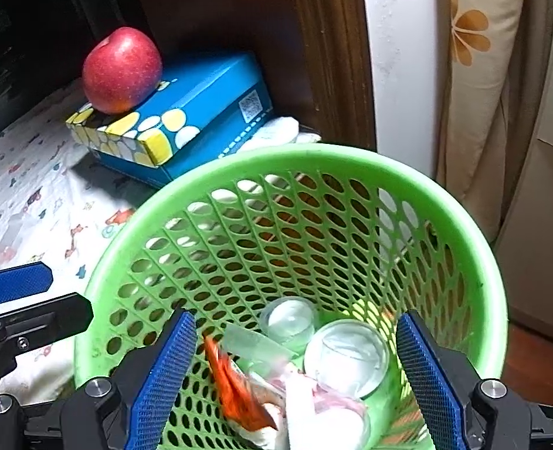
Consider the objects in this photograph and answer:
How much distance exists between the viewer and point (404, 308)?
0.310 meters

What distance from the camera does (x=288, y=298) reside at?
15.88 inches

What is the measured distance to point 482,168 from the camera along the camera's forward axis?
674 millimetres

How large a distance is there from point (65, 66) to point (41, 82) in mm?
77

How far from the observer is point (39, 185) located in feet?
1.595

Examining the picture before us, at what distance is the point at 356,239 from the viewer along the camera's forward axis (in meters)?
0.325

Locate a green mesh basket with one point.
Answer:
(292,156)

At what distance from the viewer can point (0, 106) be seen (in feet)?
2.201

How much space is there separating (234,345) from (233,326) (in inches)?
0.86

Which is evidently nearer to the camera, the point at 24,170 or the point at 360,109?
the point at 360,109

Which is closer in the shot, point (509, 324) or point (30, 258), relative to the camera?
point (30, 258)

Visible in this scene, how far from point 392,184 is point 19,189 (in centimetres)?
59.4

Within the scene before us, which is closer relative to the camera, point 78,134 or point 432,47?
point 78,134

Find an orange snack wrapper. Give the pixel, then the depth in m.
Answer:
(233, 389), 0.288 m

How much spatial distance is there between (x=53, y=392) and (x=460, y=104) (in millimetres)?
698

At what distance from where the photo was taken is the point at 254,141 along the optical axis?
0.379 m

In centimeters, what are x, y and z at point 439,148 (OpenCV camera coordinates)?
(34.7, -16.4, 70.5)

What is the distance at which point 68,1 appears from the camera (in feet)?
2.227

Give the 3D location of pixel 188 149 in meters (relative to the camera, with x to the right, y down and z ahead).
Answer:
(-0.084, -0.071, 0.330)
